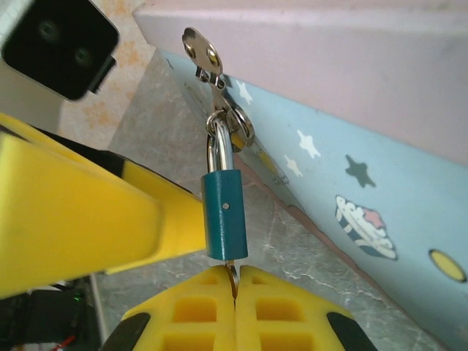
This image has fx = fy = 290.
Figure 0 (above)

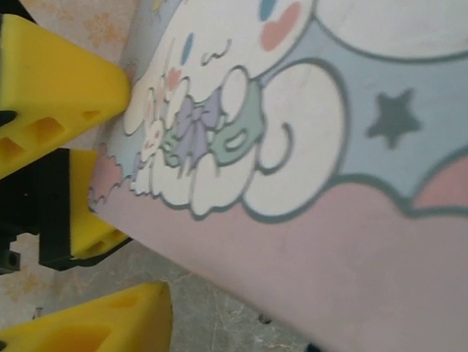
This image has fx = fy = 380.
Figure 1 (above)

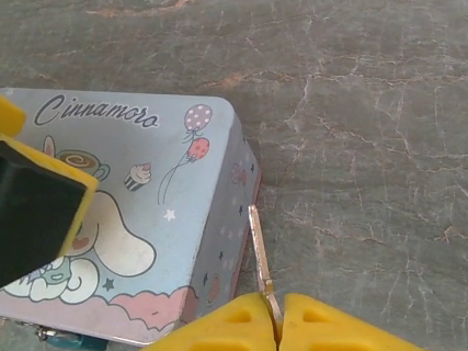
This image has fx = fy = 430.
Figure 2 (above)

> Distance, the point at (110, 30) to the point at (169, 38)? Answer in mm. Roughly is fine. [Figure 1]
609 millimeters
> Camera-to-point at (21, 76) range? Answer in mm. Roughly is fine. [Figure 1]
109 millimeters
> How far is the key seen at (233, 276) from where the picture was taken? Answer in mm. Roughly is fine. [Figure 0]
83 millimeters
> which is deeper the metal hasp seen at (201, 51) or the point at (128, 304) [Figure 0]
the point at (128, 304)
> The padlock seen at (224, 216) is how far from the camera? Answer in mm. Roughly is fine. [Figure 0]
82 millimeters
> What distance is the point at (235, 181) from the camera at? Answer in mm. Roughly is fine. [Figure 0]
83 millimeters
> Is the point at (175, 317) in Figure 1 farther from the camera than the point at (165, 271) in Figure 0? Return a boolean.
false
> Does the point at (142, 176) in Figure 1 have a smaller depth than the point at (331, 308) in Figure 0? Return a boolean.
false
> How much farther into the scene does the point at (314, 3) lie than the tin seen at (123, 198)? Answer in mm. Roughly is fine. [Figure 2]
124 millimeters
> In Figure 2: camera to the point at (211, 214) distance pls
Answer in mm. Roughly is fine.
211 millimeters
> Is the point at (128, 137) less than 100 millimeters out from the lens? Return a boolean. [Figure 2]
false
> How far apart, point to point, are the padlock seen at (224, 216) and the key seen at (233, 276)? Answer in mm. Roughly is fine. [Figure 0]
18 millimeters
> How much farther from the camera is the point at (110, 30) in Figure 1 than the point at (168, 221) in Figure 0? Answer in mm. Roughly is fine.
515 millimeters
